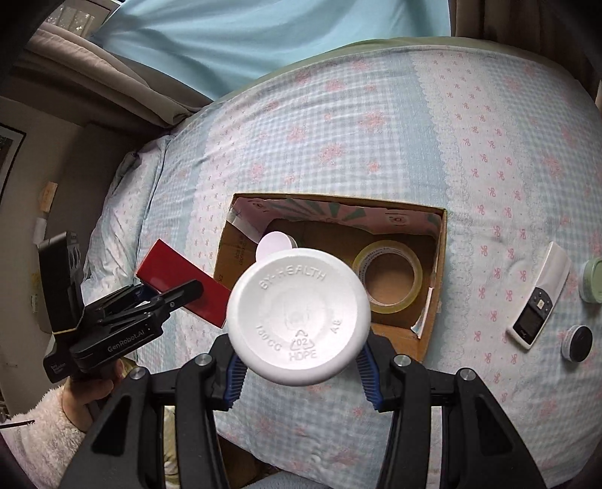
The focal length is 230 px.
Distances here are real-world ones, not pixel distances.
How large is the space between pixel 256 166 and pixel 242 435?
0.602 meters

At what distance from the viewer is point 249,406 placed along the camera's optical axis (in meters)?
0.388

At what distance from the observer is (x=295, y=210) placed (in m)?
0.356

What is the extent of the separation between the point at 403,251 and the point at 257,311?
24.7 centimetres

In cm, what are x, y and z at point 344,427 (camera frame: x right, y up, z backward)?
(6.9, -27.6, -29.7)

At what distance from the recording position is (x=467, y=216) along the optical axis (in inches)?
10.70

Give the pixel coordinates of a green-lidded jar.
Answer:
(594,280)

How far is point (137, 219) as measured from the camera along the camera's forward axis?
70.6cm

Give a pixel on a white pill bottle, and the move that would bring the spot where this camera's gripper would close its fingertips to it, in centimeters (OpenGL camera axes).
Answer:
[298,318], offset (-0.2, 1.5, 4.9)

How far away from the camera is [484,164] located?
26.0 cm

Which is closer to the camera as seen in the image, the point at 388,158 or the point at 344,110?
the point at 388,158

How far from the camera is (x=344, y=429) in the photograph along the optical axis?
0.295m

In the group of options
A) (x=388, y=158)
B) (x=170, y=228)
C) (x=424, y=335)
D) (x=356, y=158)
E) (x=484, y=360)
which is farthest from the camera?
(x=170, y=228)

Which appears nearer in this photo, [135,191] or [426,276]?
[426,276]

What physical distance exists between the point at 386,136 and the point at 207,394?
42.9cm

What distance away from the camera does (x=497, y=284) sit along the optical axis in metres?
0.239

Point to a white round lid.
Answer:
(274, 245)

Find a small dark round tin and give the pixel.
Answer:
[575, 342]

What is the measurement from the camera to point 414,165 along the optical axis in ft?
1.053

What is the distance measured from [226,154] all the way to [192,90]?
0.697 m

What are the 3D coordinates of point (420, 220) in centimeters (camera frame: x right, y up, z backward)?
(14.4, 4.5, -25.1)

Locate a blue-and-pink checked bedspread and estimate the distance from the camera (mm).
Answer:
[376, 131], 362 mm
